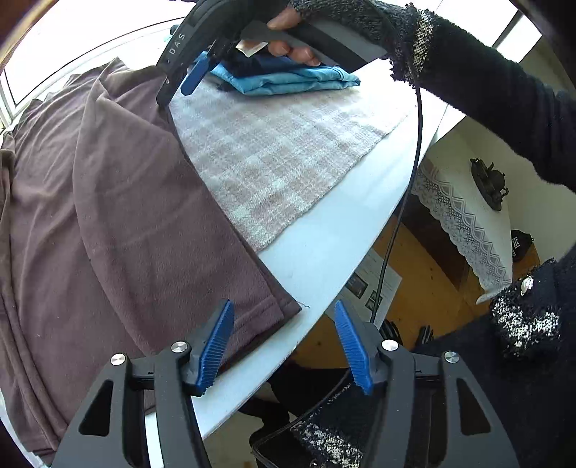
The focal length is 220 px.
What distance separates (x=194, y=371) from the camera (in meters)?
0.065

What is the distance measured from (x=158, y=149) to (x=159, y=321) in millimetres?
145

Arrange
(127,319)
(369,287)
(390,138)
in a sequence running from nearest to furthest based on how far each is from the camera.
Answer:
(127,319), (390,138), (369,287)

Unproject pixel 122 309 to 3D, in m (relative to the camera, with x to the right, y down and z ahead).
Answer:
(-0.113, 0.046, 0.119)

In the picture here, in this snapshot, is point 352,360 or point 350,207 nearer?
point 352,360

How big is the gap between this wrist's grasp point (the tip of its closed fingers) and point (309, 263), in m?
0.053

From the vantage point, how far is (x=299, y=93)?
270mm

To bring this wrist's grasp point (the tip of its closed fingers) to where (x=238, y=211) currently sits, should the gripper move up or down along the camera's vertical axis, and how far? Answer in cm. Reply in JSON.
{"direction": "up", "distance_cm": 6.1}

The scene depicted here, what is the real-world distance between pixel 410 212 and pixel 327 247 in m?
0.732

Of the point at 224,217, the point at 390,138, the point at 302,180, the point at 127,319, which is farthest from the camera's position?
the point at 390,138

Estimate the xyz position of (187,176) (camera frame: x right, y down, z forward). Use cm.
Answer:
(-8.1, -5.5, 16.6)

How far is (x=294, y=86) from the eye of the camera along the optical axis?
0.827 feet

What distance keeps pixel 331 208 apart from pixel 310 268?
0.061 m

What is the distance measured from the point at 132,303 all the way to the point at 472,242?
97.1 centimetres

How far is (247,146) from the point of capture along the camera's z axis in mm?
206

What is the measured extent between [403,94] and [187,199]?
551 millimetres

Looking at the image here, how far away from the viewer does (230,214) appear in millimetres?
173

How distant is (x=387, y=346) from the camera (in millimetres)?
73

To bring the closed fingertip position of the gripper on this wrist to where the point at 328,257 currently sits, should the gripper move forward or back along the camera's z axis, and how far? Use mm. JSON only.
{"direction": "forward", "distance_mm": 51}

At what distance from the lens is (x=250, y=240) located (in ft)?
0.555

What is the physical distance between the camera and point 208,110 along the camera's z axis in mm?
218

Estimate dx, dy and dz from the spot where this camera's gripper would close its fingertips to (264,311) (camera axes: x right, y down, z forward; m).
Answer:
(-0.014, 0.012, 0.018)

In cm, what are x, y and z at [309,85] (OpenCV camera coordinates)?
(3.6, -23.1, 26.3)

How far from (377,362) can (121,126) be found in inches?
10.97

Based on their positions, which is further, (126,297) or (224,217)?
(224,217)

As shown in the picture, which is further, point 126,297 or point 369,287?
point 369,287

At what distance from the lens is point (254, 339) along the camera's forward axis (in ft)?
0.469
